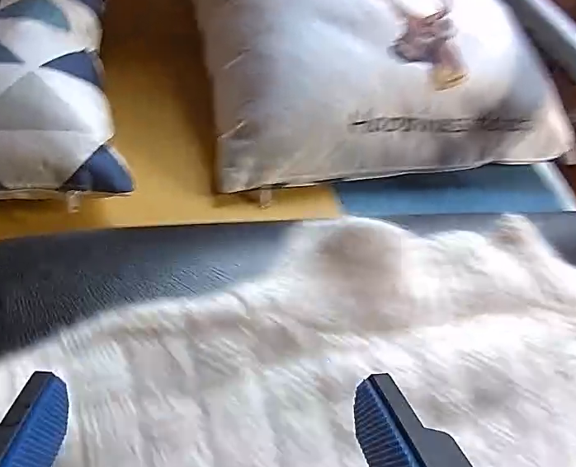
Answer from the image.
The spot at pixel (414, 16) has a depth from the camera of 56 cm.
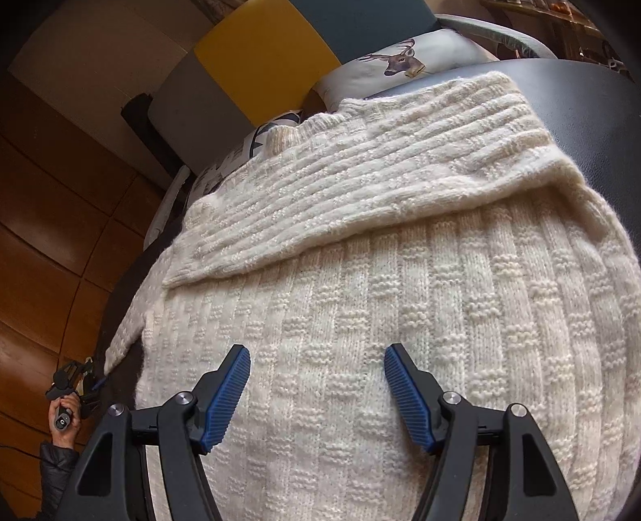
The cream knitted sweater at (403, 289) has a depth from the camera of 13 cm.
